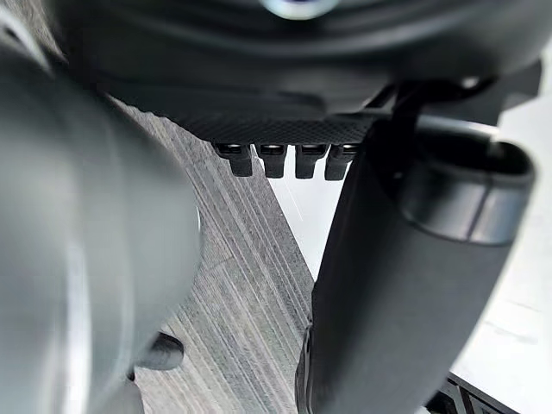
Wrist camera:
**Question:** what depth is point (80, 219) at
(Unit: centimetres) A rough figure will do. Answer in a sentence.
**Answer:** The z-distance from the camera to point (80, 219) is 7 cm.

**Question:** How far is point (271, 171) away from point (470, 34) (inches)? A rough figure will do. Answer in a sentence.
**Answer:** As the crow flies, point (271, 171) to point (470, 34) is 5 in.

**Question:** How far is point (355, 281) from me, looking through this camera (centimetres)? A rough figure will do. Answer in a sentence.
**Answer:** Point (355, 281) appears at a camera distance of 5 cm.

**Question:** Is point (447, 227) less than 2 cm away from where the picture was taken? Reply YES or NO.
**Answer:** NO

